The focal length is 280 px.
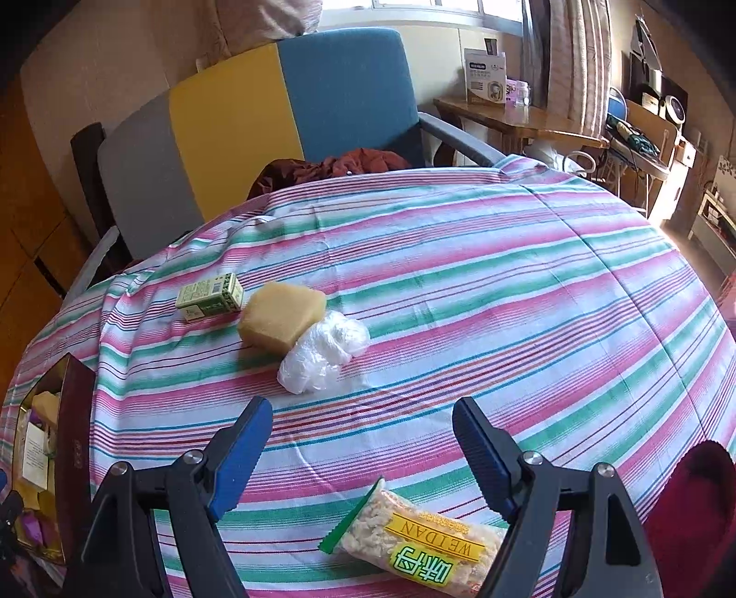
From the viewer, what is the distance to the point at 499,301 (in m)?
0.24

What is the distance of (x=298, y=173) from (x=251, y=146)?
0.33 metres

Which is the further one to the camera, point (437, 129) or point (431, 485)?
point (437, 129)

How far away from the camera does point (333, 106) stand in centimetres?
63.6

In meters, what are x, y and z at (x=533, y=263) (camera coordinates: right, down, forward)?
(0.186, -0.062, 0.262)

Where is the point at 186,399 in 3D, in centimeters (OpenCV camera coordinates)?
(-16.2, 7.2, 21.8)

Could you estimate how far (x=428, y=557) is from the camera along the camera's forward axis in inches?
4.25

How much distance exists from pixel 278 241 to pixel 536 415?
33.2 cm

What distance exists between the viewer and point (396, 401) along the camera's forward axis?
19.9cm

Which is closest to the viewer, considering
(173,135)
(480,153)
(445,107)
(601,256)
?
(601,256)

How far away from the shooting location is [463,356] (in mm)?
212

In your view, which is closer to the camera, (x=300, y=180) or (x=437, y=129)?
(x=300, y=180)

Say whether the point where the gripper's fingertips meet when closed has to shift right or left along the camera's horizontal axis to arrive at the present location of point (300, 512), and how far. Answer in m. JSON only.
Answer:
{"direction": "left", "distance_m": 0.042}

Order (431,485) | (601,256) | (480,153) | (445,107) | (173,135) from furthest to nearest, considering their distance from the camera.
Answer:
(445,107), (173,135), (480,153), (601,256), (431,485)

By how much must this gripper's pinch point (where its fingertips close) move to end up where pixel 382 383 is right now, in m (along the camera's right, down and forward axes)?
(0.014, 0.011, 0.081)

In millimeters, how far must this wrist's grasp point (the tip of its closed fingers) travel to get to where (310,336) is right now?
85

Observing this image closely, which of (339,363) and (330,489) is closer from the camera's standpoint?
(330,489)

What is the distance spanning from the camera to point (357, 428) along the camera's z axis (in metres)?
0.19

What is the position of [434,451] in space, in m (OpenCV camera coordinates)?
(0.049, 0.088, 0.172)

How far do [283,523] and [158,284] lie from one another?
1.154 ft

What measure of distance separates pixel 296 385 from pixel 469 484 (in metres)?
0.14

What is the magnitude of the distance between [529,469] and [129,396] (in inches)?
13.53

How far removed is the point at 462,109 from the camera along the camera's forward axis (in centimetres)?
70.4

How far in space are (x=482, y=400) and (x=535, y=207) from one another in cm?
30.9

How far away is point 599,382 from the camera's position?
171 mm

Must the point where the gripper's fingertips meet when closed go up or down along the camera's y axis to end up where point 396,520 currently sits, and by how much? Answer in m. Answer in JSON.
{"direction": "down", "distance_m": 0.073}

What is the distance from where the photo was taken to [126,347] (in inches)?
10.95
